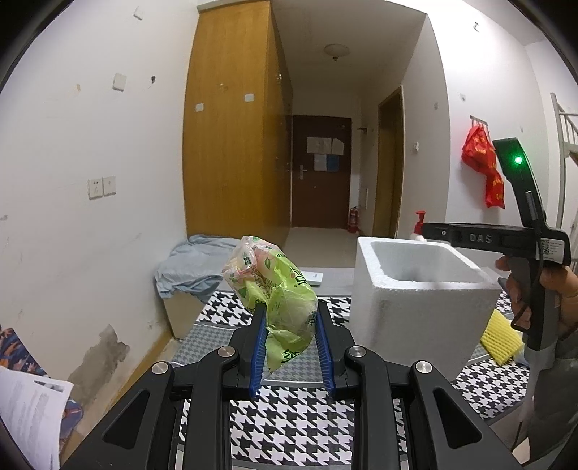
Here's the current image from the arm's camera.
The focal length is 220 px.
> Would you say point [213, 282] lies more than 30 inches from where the camera is? Yes or no?
Yes.
> How far are point [388, 189] and point [221, 123] from each other? Tell me briefly.
approx 87.5 inches
> Which has more distance from the camera: point [116, 225] or point [445, 323]? Tell me briefly.
That's point [116, 225].
